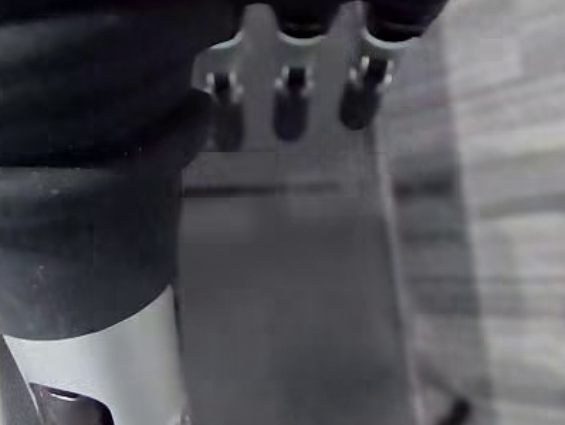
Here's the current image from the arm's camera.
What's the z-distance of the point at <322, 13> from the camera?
9.9 cm.
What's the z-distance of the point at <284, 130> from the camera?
18.1 cm.
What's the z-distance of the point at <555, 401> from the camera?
58.2 cm.
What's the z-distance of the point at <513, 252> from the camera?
59.7 cm.
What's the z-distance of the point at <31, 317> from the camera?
6.2 cm.
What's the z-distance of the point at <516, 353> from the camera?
60.8 cm.
